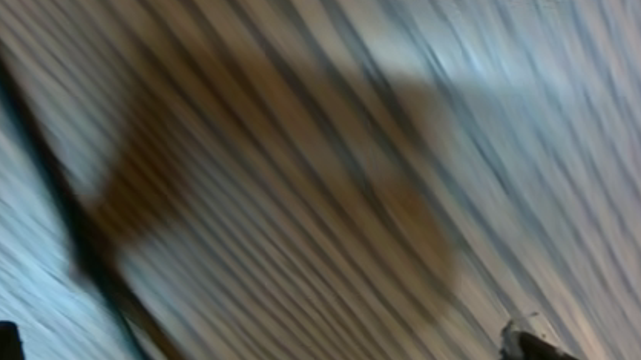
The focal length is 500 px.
- point (189, 137) depth estimate: 3.8 in
- point (298, 138) depth estimate: 3.9 in
- point (539, 330) depth estimate: 4.8 in
